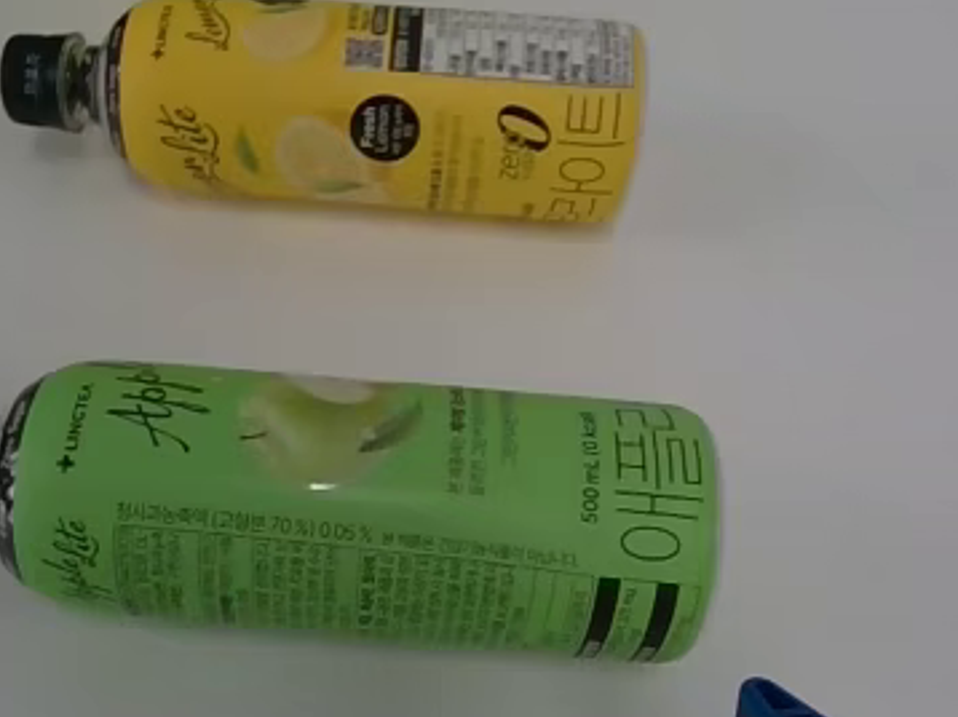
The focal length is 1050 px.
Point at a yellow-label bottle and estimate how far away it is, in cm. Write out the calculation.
Pixel: (327, 103)
Opposite edges: (0, 75), (638, 125)
Size in the image = sqrt((638 - 0)**2 + (125 - 75)**2) = 640 px
Physical size ~ 20.4 cm
Distance = focal length * physical size / size in the image = 1050 * 20.4 / 640 = 33.5 cm
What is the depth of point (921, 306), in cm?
34.4
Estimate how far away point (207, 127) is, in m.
0.324
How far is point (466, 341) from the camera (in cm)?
33.3
